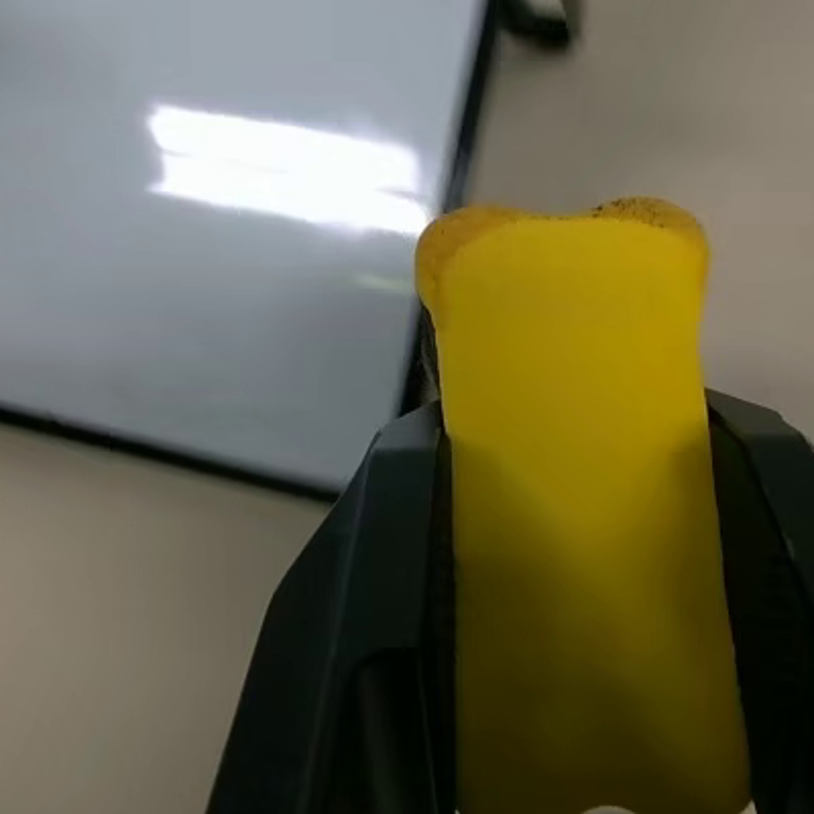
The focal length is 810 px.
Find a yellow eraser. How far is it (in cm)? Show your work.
Position in the image: (597, 699)
Edges: (559, 217), (604, 804)
Span in pixels = √((604 - 559)² + (804 - 217)²) = 589 px
True span ≈ 5.8 cm
Depth = focal length · true span / span in pixels = 810 · 5.8 / 589 = 8.0 cm
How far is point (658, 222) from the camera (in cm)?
9.1
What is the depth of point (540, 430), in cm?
8.1
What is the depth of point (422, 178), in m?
0.15
